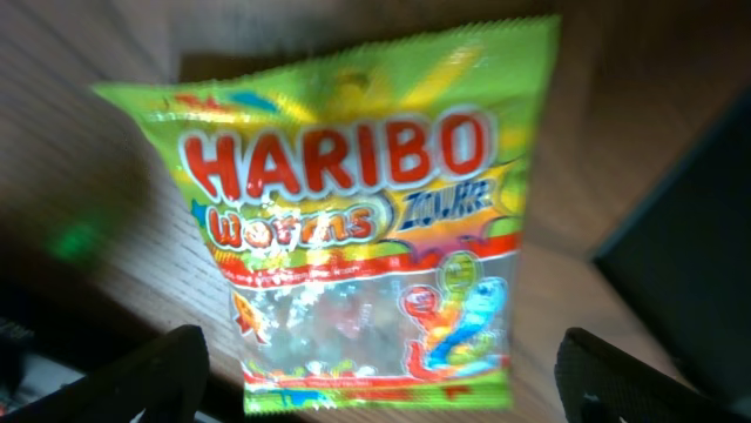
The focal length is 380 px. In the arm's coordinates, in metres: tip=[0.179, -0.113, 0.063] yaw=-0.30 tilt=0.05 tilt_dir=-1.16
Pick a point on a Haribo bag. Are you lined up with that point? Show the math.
Haribo bag: pixel (345, 158)
Where the gripper would land: (371, 231)
Error right in the picture ≈ -0.009 m
Error up in the picture ≈ 0.028 m
Picture right, in the arm's axes = (cos(yaw), sin(yaw)) = (cos(-0.30), sin(-0.30)) = (0.955, -0.296)
Picture up, in the arm's axes = (-sin(yaw), cos(yaw)) = (0.296, 0.955)
Move = error right × picture right + error up × picture up = -0.009 × (0.955, -0.296) + 0.028 × (0.296, 0.955) = (0.000, 0.029) m
Goal = tip + move = (0.179, -0.113) + (0.000, 0.029) = (0.179, -0.084) m
Distance to move = √(0.000² + 0.029²) = 0.029 m
Lined up (within 0.02 m)? 0.029 ≥ 0.02, so no
